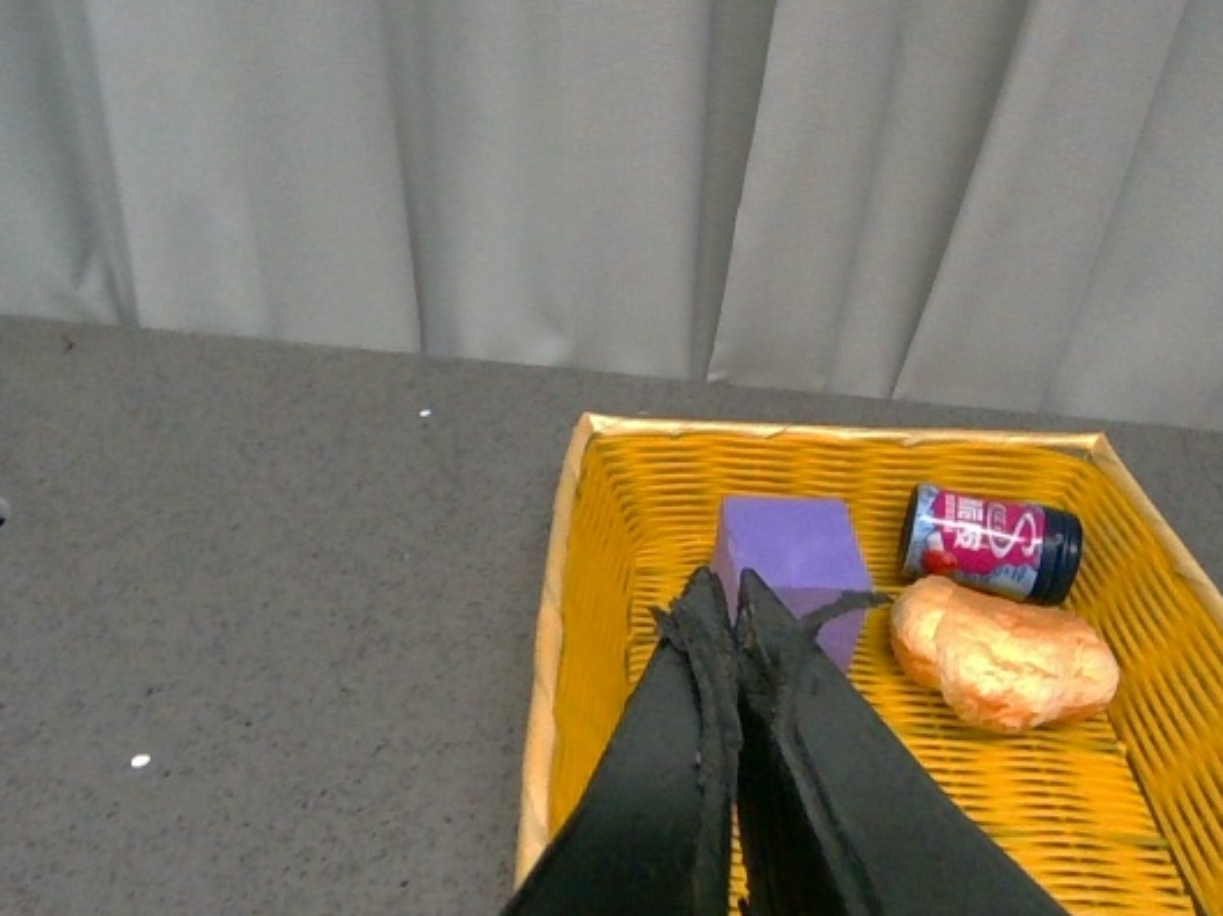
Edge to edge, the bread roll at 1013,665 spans 2 inches.
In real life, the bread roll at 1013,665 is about 4 inches long.
